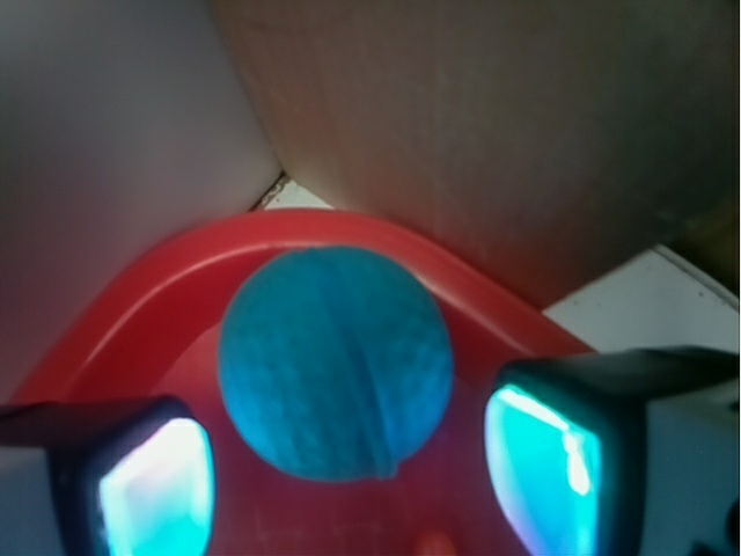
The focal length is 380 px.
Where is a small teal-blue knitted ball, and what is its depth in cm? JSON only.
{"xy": [336, 356], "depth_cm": 4.9}
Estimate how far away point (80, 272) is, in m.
0.076
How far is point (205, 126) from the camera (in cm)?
8.1
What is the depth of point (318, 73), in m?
0.060
